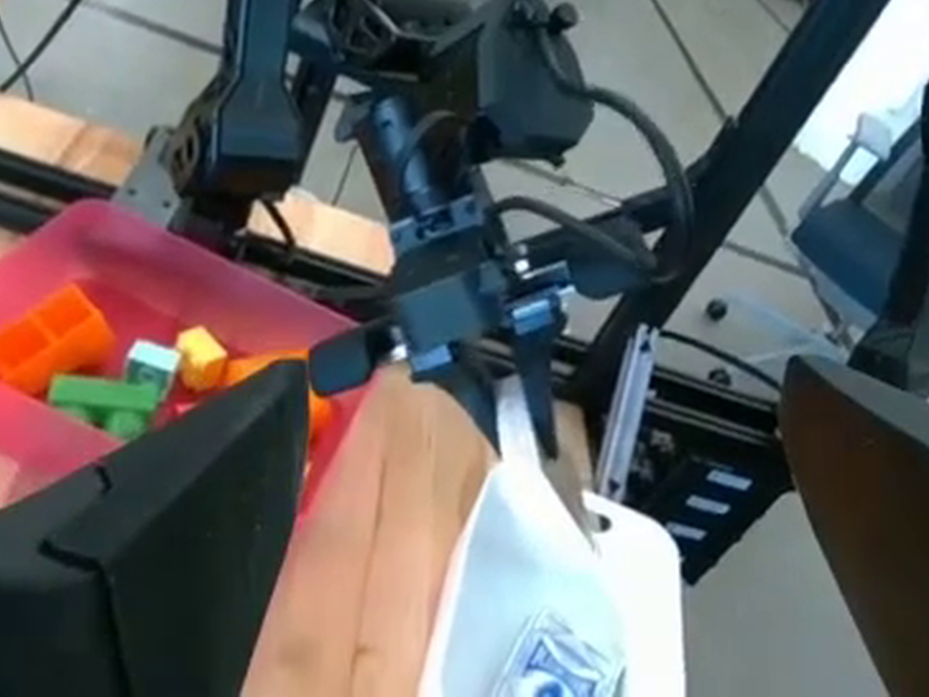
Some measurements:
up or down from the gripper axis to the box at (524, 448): down
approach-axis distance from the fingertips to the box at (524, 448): 0.284 meters
